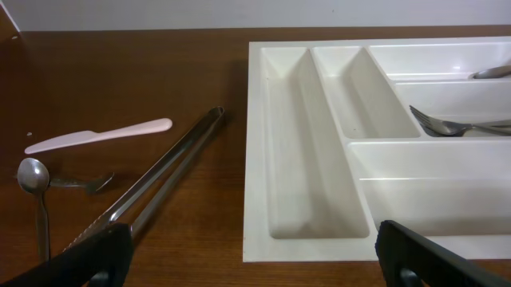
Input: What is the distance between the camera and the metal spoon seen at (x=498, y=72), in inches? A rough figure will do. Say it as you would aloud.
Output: Sixteen inches
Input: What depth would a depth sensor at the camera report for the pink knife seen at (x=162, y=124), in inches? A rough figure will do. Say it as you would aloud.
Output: Thirteen inches
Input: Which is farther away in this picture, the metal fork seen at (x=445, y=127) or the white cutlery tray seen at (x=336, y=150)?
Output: The metal fork
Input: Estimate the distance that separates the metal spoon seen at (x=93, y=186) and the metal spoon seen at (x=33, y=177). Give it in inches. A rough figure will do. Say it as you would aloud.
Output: Two inches
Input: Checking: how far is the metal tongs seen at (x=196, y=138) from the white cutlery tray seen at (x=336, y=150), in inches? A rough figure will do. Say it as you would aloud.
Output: Seven inches
